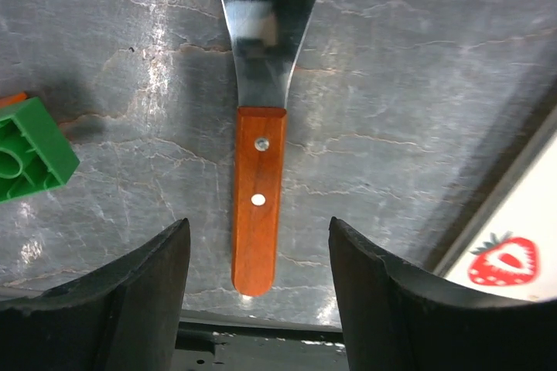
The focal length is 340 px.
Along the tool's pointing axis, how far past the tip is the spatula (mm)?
approximately 59 mm
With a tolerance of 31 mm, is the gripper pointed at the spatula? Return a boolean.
false
